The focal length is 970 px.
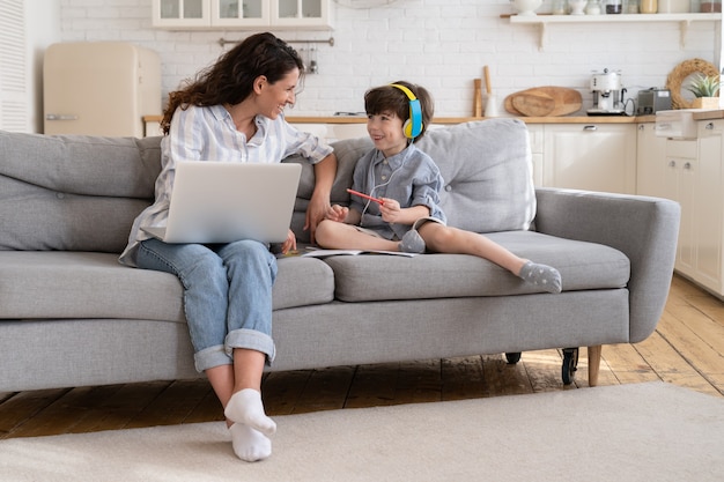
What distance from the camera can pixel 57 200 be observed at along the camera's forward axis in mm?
3117

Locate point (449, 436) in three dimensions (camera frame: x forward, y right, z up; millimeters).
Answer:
(2578, 231, -517)

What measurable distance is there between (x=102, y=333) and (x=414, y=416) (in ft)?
2.94

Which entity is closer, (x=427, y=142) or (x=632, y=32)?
(x=427, y=142)

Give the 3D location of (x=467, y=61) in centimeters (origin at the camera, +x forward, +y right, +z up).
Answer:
(670, 73, 123)

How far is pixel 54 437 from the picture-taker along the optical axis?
2.56 metres

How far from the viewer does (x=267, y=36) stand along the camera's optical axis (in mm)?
2990

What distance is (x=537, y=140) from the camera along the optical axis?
244 inches

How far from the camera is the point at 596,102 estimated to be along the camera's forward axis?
659 cm

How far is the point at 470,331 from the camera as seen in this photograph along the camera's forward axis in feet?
9.46

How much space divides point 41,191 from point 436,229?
127 centimetres

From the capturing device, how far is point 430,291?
2.82 metres

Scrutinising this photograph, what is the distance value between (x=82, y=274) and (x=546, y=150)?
418cm

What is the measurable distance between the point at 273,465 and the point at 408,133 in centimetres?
131

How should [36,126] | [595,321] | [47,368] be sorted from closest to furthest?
[47,368] → [595,321] → [36,126]

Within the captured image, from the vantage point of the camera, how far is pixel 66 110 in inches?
248

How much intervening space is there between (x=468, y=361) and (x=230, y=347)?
4.35 ft

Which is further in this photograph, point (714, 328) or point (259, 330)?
point (714, 328)

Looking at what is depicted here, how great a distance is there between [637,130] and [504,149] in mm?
2842

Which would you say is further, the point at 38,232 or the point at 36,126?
the point at 36,126

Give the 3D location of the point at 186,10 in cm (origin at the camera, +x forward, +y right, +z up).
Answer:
(651, -117, 154)

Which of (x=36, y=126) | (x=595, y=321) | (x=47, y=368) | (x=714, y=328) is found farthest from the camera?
(x=36, y=126)

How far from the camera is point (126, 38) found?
6.81 metres
